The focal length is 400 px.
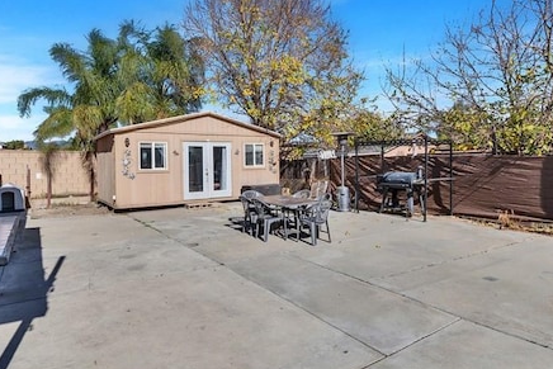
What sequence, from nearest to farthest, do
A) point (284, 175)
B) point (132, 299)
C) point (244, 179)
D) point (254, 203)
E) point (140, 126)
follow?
point (132, 299) → point (254, 203) → point (140, 126) → point (244, 179) → point (284, 175)

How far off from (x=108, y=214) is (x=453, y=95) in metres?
10.1

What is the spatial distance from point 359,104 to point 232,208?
26.7ft

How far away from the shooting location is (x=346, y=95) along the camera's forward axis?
55.0 ft

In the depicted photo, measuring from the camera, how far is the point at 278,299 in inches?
169

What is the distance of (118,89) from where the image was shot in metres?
14.9

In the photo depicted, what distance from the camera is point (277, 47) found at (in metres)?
16.7

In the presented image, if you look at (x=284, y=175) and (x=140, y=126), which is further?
(x=284, y=175)

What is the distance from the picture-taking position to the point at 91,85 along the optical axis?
1445cm

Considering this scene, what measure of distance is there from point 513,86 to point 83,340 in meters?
10.6

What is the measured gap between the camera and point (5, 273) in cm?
533

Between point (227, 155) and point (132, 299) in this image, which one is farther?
point (227, 155)

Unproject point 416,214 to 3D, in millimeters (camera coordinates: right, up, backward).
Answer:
(3623, -771, -10393)

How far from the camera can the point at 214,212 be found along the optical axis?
11.2m

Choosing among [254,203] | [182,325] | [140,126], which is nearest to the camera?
[182,325]

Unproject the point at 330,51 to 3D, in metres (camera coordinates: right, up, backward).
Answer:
(2.36, 5.86, -17.20)

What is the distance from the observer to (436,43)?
1114 cm

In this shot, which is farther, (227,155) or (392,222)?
(227,155)

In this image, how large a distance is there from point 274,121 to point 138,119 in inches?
213

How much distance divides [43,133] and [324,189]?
10.4 m

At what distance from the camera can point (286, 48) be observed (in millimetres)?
17007

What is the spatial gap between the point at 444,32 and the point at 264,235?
26.6 ft

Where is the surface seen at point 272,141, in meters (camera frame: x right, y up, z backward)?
(-0.16, 1.55, -14.05)
